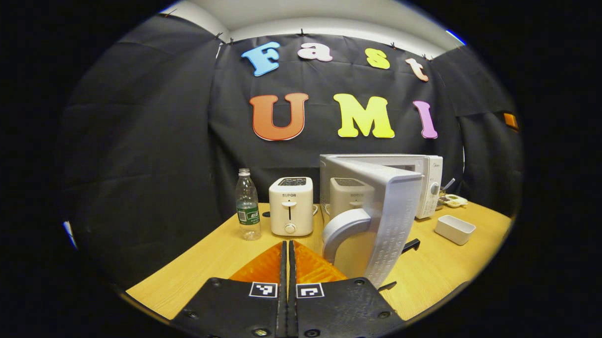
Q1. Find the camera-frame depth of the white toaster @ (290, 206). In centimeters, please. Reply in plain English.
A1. 35.9 centimeters from the camera.

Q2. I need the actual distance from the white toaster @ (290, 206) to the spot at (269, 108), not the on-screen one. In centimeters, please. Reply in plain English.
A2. About 58.8 centimeters.

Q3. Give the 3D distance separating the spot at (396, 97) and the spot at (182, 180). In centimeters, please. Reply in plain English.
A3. Roughly 122.4 centimeters.

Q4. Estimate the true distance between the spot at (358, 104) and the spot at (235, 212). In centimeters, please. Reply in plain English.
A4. They're about 92.2 centimeters apart.

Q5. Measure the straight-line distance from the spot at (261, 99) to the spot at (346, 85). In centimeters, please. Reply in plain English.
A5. Straight line: 46.5 centimeters.

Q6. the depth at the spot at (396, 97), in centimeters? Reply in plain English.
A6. 72.1 centimeters.

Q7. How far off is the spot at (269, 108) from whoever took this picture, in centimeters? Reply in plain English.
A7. 72.5 centimeters.

